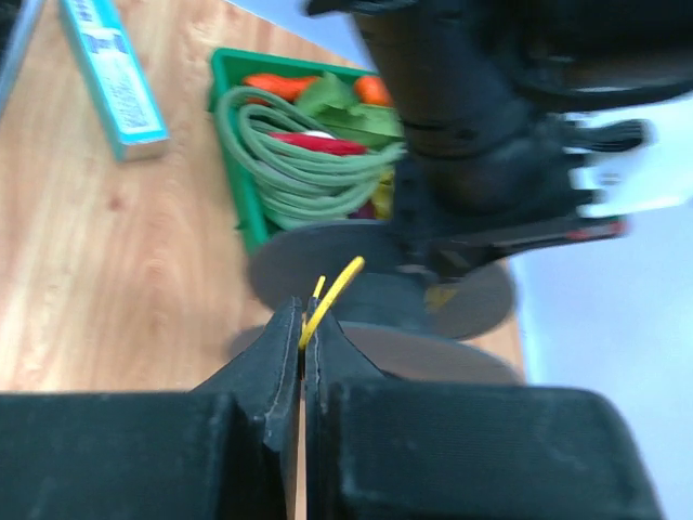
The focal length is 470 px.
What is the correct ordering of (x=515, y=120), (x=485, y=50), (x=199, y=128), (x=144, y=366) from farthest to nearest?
1. (x=199, y=128)
2. (x=144, y=366)
3. (x=515, y=120)
4. (x=485, y=50)

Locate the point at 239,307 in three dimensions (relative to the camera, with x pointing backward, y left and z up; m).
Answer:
(-0.478, 0.112, -0.049)

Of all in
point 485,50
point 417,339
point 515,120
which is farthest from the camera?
point 417,339

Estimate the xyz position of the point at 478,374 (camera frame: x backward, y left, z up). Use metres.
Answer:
(-0.263, -0.071, -0.063)

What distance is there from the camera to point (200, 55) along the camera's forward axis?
22.12 inches

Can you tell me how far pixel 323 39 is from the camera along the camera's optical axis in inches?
29.20

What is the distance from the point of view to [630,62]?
0.413ft

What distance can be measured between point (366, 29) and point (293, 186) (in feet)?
1.05

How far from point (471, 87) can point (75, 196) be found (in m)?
0.40

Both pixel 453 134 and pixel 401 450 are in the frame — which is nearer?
pixel 401 450

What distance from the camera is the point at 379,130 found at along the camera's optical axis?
600 millimetres

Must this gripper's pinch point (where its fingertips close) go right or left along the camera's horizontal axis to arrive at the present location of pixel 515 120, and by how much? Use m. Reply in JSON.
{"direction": "right", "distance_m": 0.080}

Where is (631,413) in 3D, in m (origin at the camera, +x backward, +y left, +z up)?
(-0.610, -0.352, -0.190)

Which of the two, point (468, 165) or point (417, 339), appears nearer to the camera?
point (468, 165)

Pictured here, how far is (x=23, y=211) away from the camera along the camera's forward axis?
387 millimetres

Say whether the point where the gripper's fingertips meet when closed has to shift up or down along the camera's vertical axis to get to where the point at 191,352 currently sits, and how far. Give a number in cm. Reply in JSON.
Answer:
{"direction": "down", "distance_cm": 7.1}

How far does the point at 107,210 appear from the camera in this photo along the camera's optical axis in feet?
1.42

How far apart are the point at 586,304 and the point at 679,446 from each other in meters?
0.20

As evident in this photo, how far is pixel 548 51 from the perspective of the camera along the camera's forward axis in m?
0.13

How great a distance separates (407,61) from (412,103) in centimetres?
1.7

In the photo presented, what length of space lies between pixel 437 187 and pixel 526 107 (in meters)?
0.05

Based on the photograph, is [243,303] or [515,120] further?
[243,303]

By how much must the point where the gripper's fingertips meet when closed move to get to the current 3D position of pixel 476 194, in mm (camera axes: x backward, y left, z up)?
(-49, -74, 44)

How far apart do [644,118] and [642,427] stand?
0.54m

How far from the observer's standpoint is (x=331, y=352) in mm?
99

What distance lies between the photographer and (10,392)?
0.34m

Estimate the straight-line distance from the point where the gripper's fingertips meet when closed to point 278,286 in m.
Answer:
0.17
